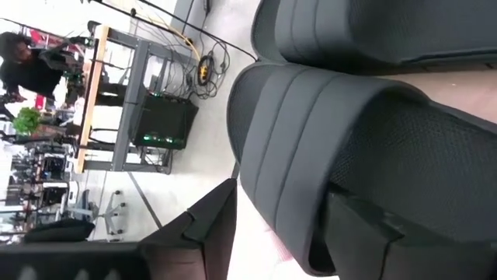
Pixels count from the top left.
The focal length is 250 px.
Input: What is the two-direction offset between the gripper axis and the matte black slide at (349, 36)?
(a) left 3 centimeters / up 6 centimeters (b) right 3 centimeters / up 6 centimeters (c) right 3 centimeters / down 6 centimeters (d) left 3 centimeters / down 6 centimeters
Output: b
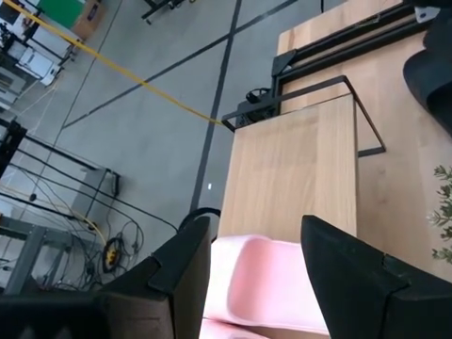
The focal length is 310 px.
Input: What is the two-direction offset between the gripper axis and the pink slide at (259, 295)?
(a) right 2 centimeters / up 17 centimeters (b) right 2 centimeters / down 17 centimeters (c) left 2 centimeters / down 17 centimeters (d) left 2 centimeters / up 17 centimeters
Output: b
